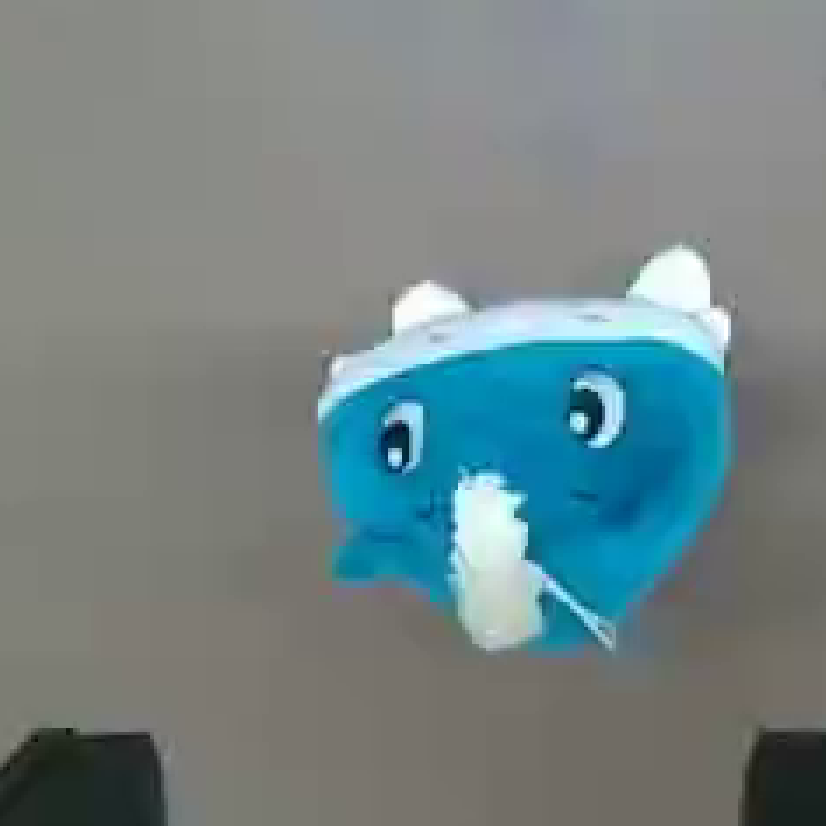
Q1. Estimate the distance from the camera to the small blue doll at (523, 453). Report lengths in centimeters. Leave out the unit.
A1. 41.3

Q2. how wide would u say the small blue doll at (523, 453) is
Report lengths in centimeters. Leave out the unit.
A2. 13.2

